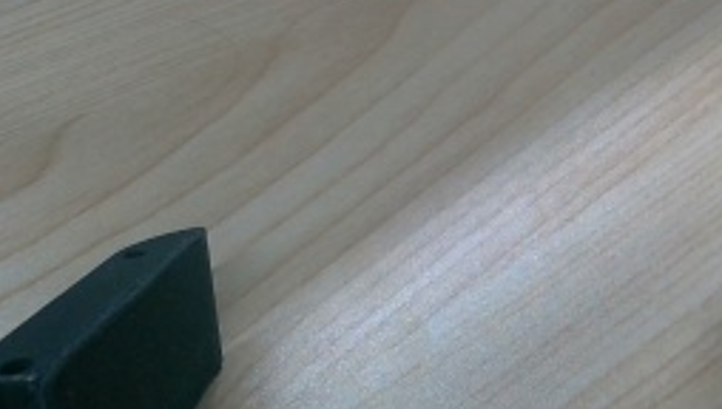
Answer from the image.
Query: Find the real distance, not the image one, between point (160, 149) and point (260, 336). Use centimetres.
Result: 6.5 cm
Query: How far are point (402, 180) and point (683, 115) from each other, in centimetres?
Result: 8.4 cm
Query: Of point (518, 316) and point (160, 149), which has the smaller depth?
Result: point (518, 316)
Query: How far is it from point (518, 316) over to point (575, 259), in centimetres?
Result: 2.1 cm
Query: Pick the nearer of point (683, 115) and point (316, 7).
Result: point (683, 115)
Query: Find which of point (260, 336) and point (402, 180) lies farther from the camera.
Result: point (402, 180)
Query: Estimate how far from the lens point (575, 259) is. Use centimetres.
Result: 14.1 cm
